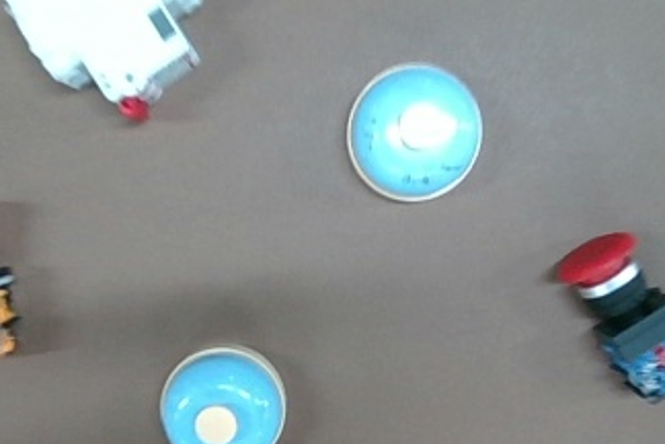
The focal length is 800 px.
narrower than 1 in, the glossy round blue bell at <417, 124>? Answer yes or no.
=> No
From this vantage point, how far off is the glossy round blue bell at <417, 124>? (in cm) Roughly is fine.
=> That's 35 cm.
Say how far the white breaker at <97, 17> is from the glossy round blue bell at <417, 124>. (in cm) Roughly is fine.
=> 15 cm or so.
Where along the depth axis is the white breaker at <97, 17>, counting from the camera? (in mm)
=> It's 353 mm away.
